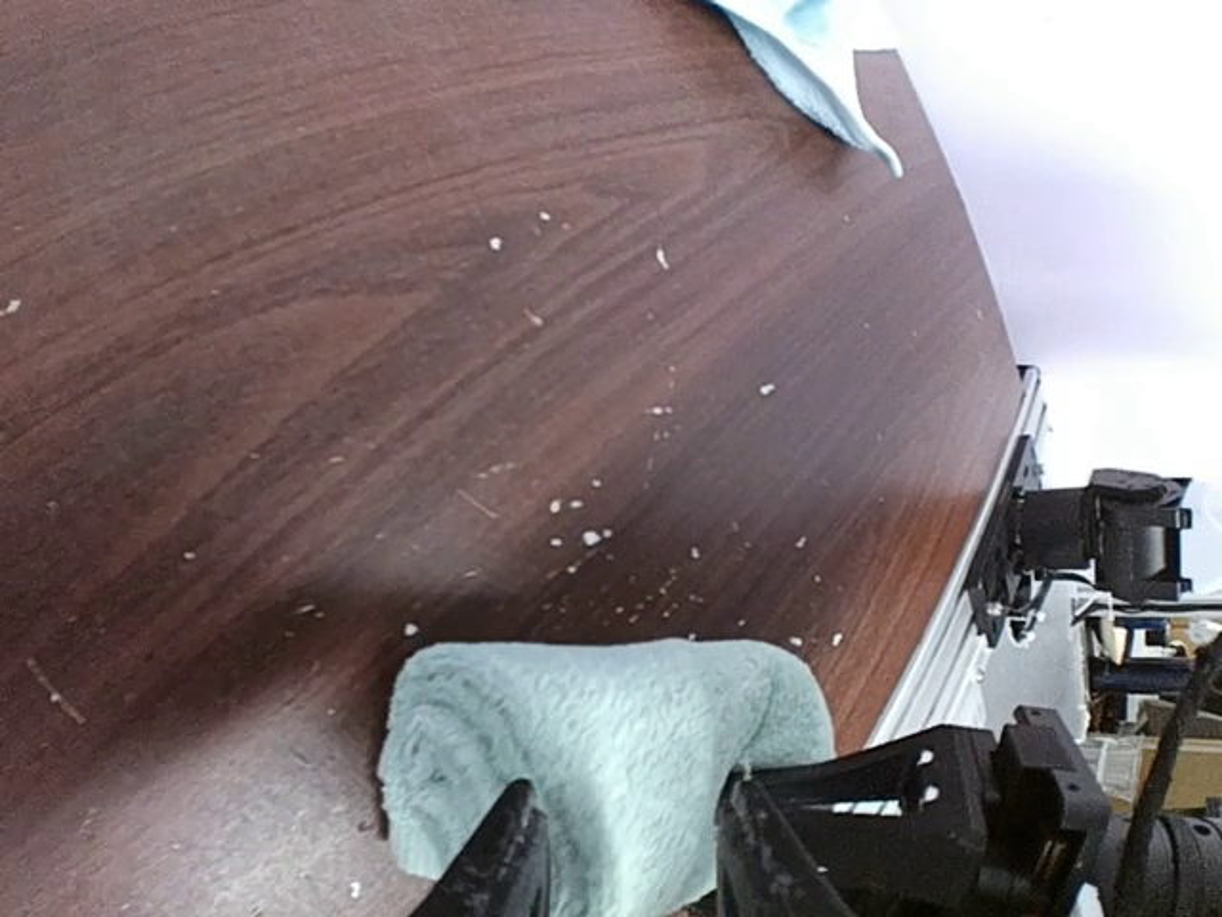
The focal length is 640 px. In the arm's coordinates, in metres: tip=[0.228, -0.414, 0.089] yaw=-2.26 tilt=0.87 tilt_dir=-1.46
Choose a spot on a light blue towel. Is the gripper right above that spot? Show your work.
Light blue towel: pixel (631, 736)
Where the gripper would land: (516, 758)
Offset right in the image ~ 0.020 m
Offset up in the image ~ 0.005 m
Image right, in the arm's axes = (cos(yaw), sin(yaw)) = (cos(-2.26), sin(-2.26)) = (-0.636, -0.772)
Image up, in the arm's axes = (-sin(yaw), cos(yaw)) = (0.772, -0.636)
Move = offset right * image right + offset up * image up = 0.020 * (-0.636, -0.772) + 0.005 * (0.772, -0.636) = (-0.009, -0.019) m
New position = tip + move = (0.228, -0.414) + (-0.009, -0.019) = (0.219, -0.433) m
Length of the move = sqrt((-0.009)**2 + (-0.019)**2) = 0.021 m
Lined up (within 0.02 m)? 0.021 >= 0.02, so no
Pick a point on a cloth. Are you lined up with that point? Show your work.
Cloth: pixel (821, 86)
Where the gripper would land: (516, 758)
Offset right in the image ~ 0.154 m
Offset up in the image ~ 0.269 m
Image right, in the arm's axes = (cos(yaw), sin(yaw)) = (cos(-2.26), sin(-2.26)) = (-0.636, -0.772)
Image up, in the arm's axes = (-sin(yaw), cos(yaw)) = (0.772, -0.636)
Move = offset right * image right + offset up * image up = 0.154 * (-0.636, -0.772) + 0.269 * (0.772, -0.636) = (0.110, -0.290) m
New position = tip + move = (0.228, -0.414) + (0.110, -0.290) = (0.338, -0.704) m
Length of the move = sqrt(0.110**2 + (-0.290)**2) = 0.310 m
Lined up (within 0.02 m)? 0.310 >= 0.02, so no
